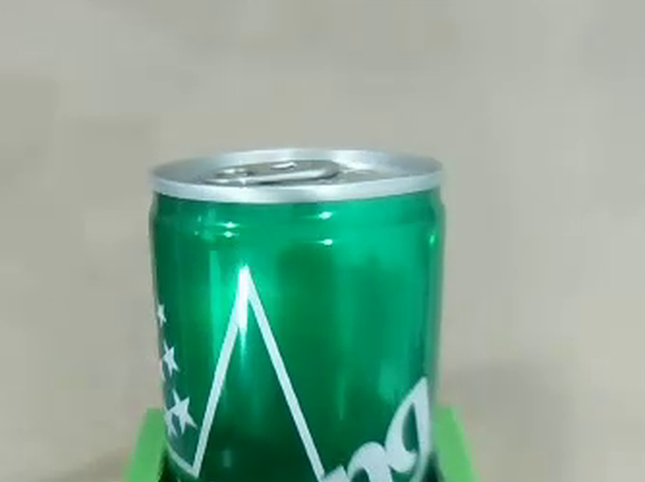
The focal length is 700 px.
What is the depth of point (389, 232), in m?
0.10
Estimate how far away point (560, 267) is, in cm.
36.1
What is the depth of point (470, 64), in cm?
34.3
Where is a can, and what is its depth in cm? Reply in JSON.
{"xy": [298, 255], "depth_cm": 9.8}
